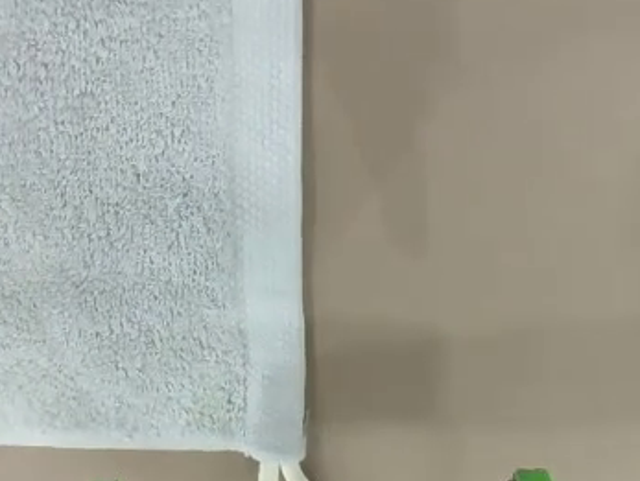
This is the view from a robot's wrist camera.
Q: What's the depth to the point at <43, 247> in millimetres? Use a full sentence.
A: Seen from the camera, the point at <43, 247> lies at a depth of 173 millimetres.
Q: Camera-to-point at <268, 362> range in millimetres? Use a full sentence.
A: From the lens, the point at <268, 362> is about 183 millimetres away.
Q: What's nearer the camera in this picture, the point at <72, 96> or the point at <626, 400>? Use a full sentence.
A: Of the two, the point at <72, 96> and the point at <626, 400>, the one nearest the camera is the point at <72, 96>.
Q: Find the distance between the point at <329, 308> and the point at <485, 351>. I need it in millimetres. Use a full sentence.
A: The distance of the point at <329, 308> from the point at <485, 351> is about 46 millimetres.
